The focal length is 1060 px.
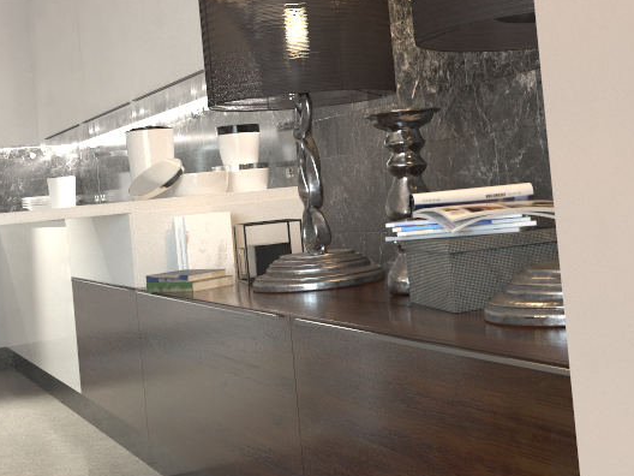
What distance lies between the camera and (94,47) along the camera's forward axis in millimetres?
5641

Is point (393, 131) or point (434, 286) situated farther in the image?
point (393, 131)

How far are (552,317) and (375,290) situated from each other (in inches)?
41.2

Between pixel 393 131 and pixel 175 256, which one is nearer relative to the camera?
pixel 393 131

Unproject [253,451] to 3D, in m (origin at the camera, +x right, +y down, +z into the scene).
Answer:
(-0.17, 0.57, 2.91)

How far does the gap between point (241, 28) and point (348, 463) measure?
52.3 inches

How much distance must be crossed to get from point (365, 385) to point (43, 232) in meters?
3.57

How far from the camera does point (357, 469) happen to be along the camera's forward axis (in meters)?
2.32

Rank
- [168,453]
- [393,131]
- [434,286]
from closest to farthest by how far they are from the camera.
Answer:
[434,286] → [393,131] → [168,453]

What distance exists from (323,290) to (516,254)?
89 centimetres

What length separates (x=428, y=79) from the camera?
3.23 metres

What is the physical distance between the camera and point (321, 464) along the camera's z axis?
8.18 ft

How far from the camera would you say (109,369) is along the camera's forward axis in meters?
4.39

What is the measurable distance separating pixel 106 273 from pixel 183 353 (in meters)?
0.99

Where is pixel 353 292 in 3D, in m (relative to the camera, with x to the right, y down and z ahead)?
(0.10, 0.15, 2.96)

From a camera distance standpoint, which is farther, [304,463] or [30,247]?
[30,247]

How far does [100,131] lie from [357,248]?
11.0 ft

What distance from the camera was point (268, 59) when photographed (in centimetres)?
302

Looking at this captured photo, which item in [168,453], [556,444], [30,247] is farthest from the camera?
[30,247]

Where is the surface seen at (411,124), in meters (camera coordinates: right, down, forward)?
(0.25, -0.30, 2.74)

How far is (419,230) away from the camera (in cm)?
244

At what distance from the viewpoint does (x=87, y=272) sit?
15.1ft

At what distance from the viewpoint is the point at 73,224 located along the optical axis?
4778 mm
